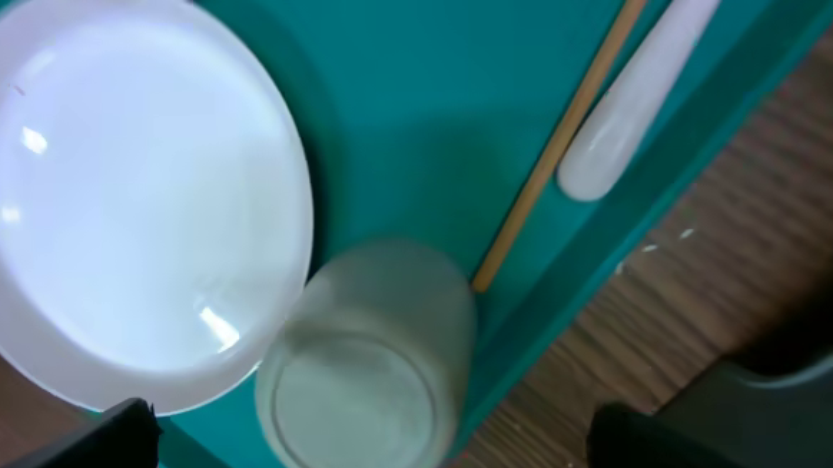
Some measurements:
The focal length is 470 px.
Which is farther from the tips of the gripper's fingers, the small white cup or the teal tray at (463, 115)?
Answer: teal tray
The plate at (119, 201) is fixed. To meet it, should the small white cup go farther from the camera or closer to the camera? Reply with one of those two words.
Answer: farther
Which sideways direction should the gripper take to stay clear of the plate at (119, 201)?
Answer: right
